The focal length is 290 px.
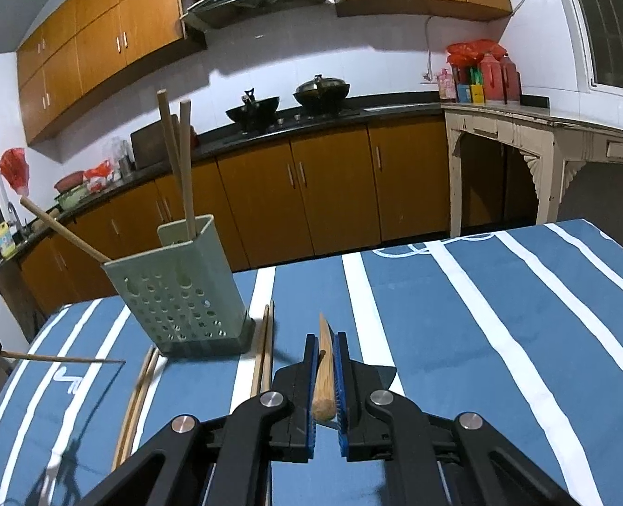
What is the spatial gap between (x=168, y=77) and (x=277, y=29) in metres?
0.822

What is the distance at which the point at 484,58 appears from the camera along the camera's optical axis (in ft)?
4.015

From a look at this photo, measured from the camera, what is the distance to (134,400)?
0.254 meters

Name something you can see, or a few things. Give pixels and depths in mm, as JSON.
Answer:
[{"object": "pale green perforated utensil holder", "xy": [182, 294], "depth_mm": 264}, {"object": "cream side table", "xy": [550, 131], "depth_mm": 513}]

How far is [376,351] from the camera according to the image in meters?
0.270

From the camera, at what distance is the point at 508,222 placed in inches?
59.49

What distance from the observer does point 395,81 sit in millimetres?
1636

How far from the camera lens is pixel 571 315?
0.744 ft

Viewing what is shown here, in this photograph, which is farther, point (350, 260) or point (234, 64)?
point (234, 64)

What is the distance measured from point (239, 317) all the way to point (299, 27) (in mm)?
1949

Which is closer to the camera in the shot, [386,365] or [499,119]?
[386,365]

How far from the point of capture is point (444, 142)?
4.259 ft

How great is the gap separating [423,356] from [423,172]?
1340 millimetres

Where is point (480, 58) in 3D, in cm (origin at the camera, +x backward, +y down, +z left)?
(-127.9, -127.0, -104.5)

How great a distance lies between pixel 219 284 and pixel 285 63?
1.841 meters

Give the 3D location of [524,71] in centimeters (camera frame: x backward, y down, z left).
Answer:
(-120.4, -123.4, -136.2)

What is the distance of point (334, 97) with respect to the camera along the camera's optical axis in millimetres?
1411

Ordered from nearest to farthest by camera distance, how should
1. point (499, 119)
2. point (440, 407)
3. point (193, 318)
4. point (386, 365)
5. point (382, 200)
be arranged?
point (440, 407) < point (386, 365) < point (193, 318) < point (499, 119) < point (382, 200)
